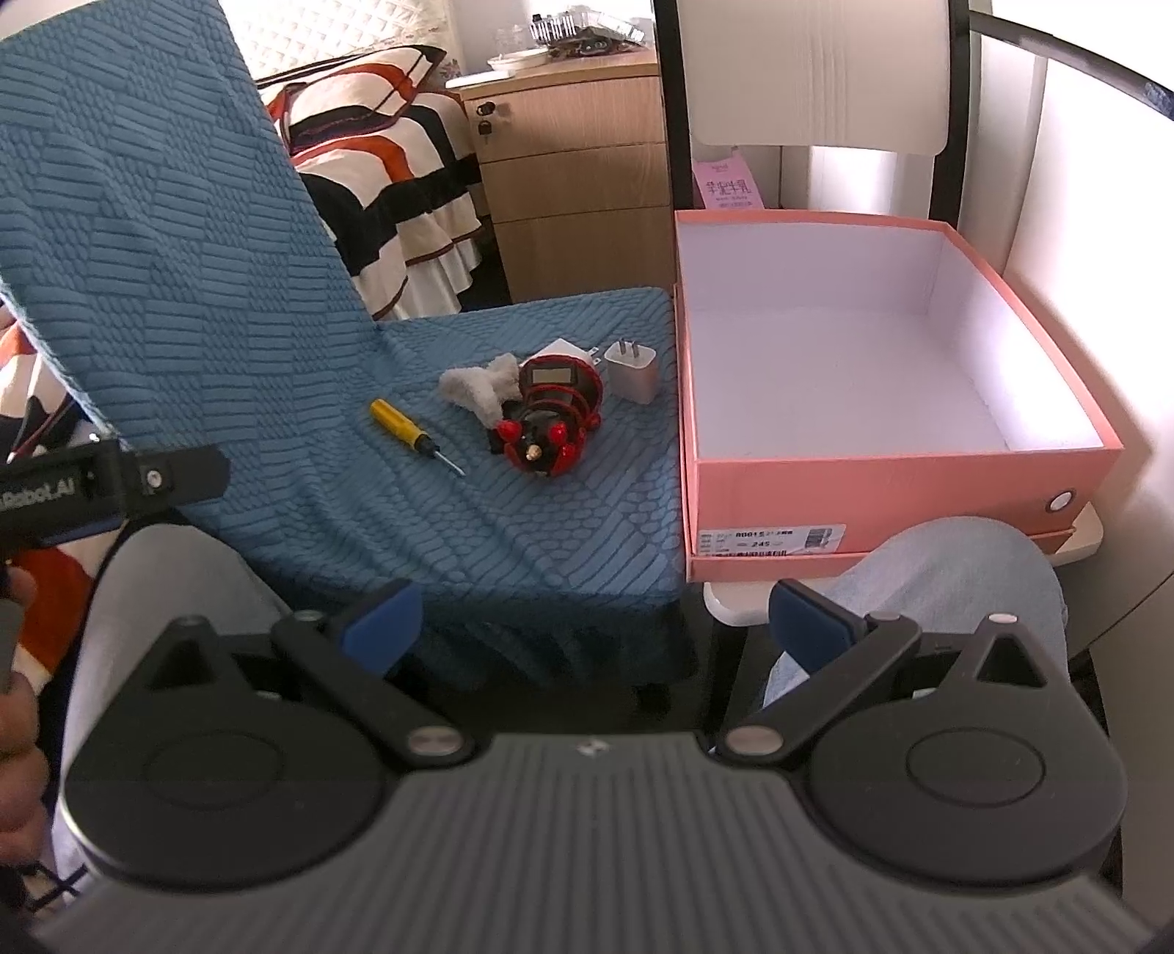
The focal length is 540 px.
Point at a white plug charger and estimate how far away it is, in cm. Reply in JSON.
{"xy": [635, 375], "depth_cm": 44.8}
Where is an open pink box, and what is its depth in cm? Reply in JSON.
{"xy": [874, 481], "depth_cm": 26.3}
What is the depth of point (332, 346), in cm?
58.5
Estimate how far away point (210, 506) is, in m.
0.41
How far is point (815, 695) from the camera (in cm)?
6.4
